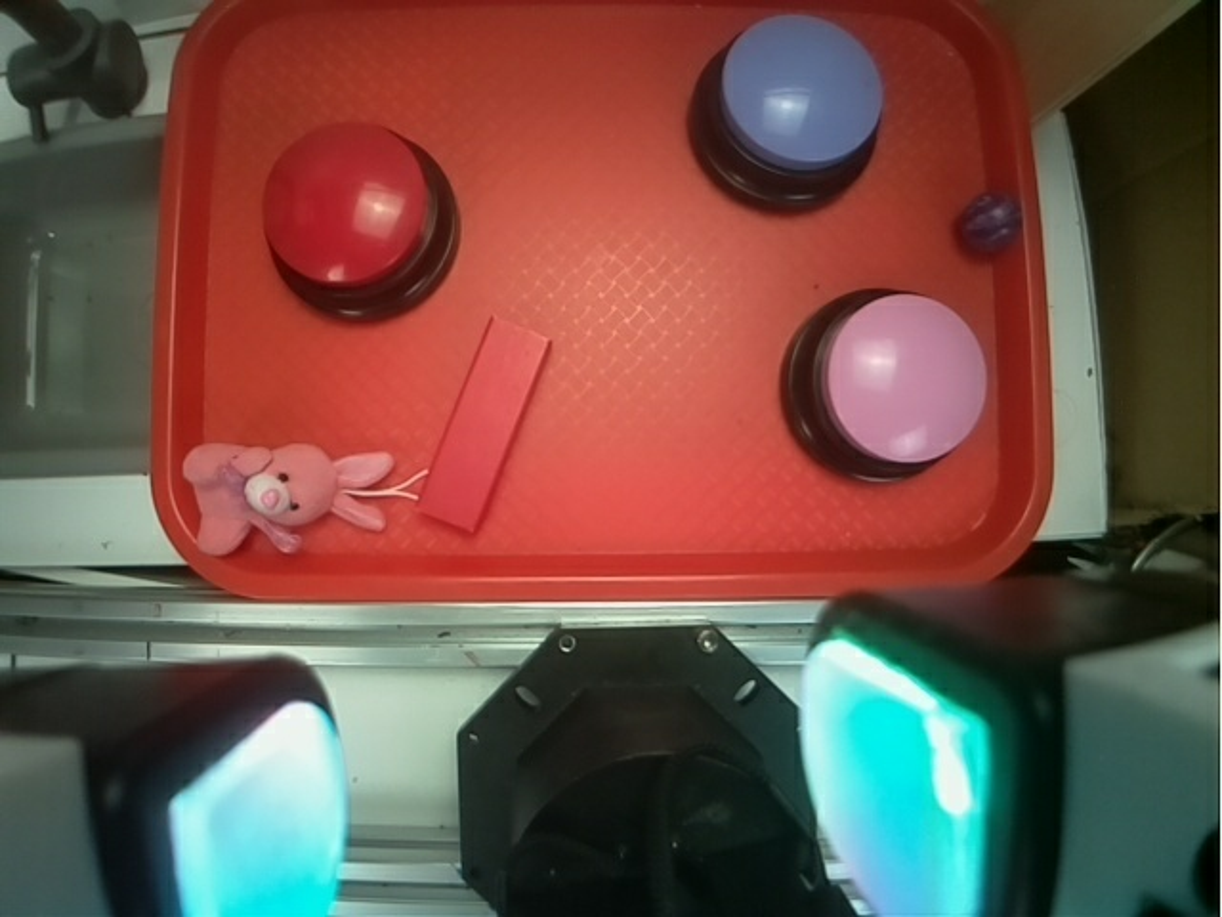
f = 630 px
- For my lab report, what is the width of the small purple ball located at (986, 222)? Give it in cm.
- Close to 2.8 cm.
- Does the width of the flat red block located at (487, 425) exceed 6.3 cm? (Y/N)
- N.
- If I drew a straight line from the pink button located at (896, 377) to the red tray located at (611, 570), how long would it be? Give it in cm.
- Close to 14.5 cm.
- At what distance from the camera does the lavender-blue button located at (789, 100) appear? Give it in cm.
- I'd estimate 25.9 cm.
